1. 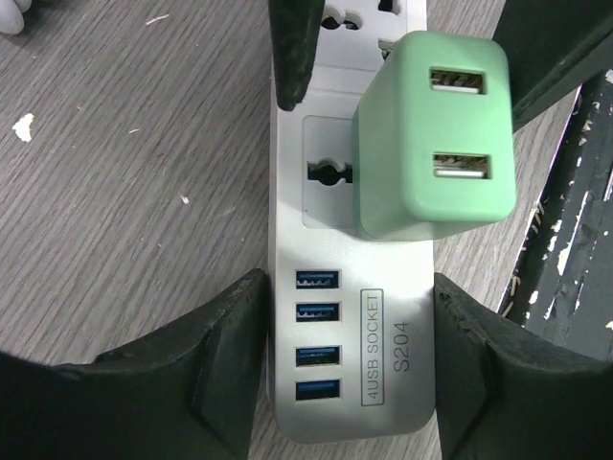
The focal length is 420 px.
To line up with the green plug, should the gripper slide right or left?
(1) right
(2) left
(1)

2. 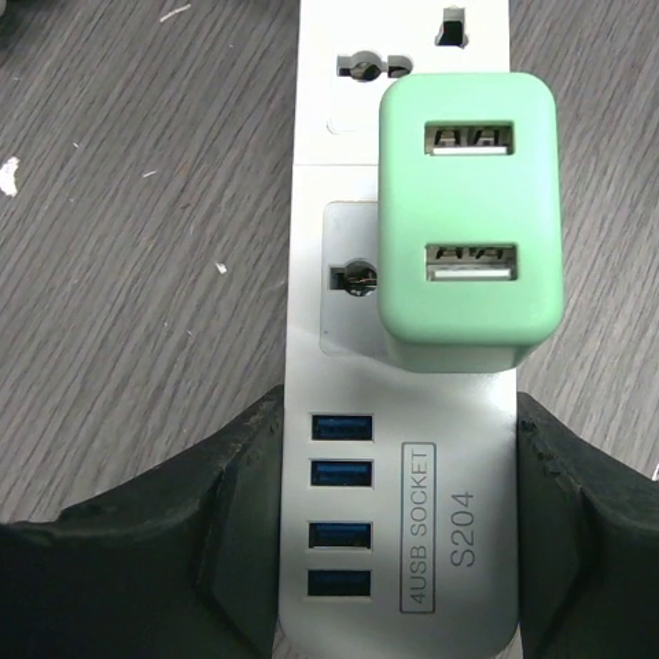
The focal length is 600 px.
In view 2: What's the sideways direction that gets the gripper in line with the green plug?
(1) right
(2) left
(1)

